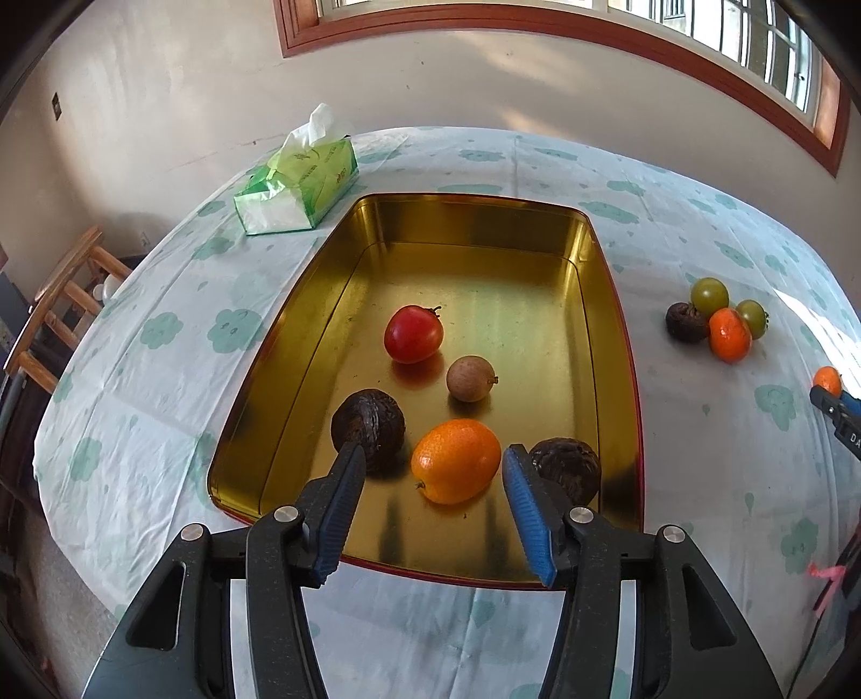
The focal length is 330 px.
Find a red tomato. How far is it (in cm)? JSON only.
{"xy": [413, 334], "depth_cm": 18.0}
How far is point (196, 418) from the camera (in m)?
0.183
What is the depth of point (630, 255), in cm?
25.5
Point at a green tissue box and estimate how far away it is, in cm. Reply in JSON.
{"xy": [299, 178], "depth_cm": 27.0}
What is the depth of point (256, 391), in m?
0.146
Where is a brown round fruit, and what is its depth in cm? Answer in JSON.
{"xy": [471, 379], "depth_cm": 16.7}
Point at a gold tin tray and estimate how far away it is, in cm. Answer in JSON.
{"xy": [344, 280], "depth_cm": 23.3}
